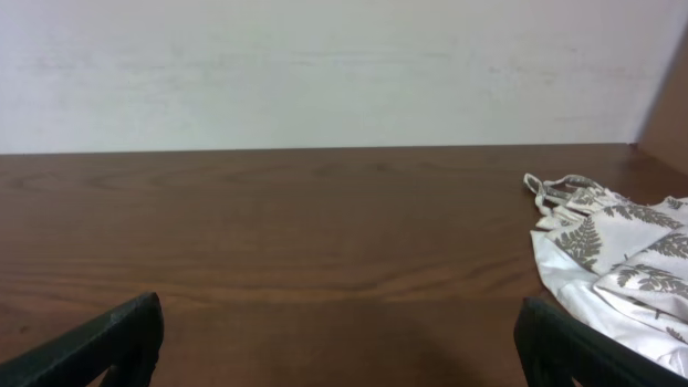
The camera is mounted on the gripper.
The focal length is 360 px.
Prompt: I'm checking: the spot at pixel column 318, row 236 further than 0.9 meters from the camera?
Response: no

Prompt: Is the spot at pixel column 434, row 134 nearer than 0.26 meters to the camera or not?
Response: no

Prompt: When you look at this photo, can you tell me which of the two, the spot at pixel column 180, row 342 or the spot at pixel column 294, row 70, is positioned farther away from the camera that took it?
Response: the spot at pixel column 294, row 70

Prompt: I'm trying to figure out how much farther back the spot at pixel column 555, row 117 is than the spot at pixel column 415, row 185. Any idea?
Response: 0.11 meters

Prompt: What's the distance from my viewpoint to the spot at pixel column 48, row 257?
Response: 0.37 meters

